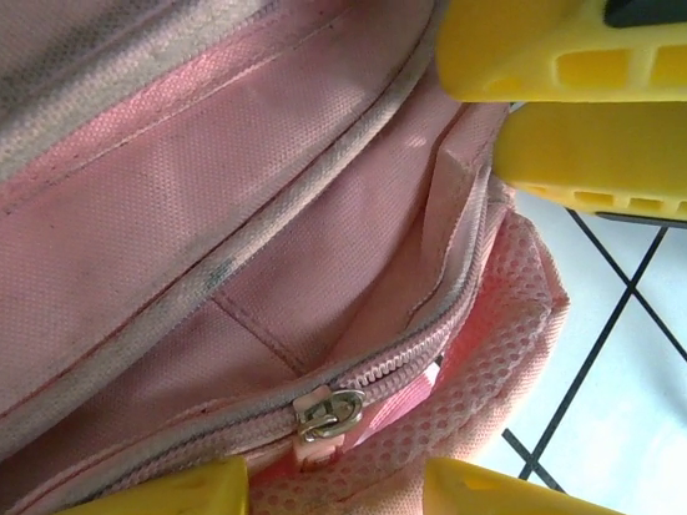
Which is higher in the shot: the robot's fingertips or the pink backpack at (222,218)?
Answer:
the pink backpack at (222,218)
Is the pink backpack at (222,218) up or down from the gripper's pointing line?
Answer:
up
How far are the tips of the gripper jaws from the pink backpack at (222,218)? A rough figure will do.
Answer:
about 5 cm
